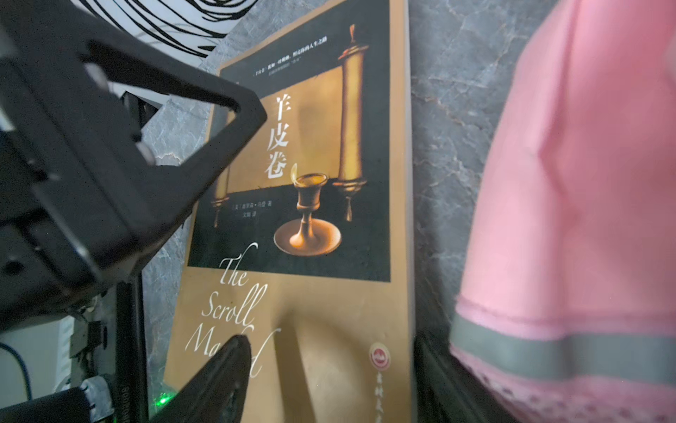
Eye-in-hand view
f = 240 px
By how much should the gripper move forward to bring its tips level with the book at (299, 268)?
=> Approximately 1.0 in
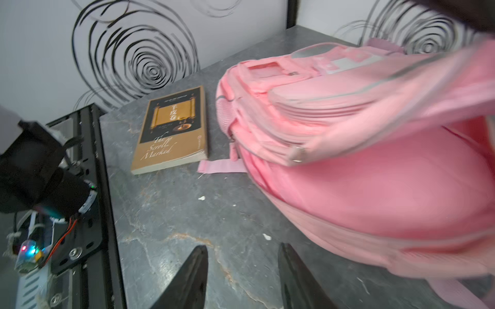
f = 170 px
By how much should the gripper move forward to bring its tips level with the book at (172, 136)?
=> Approximately 10.7 in
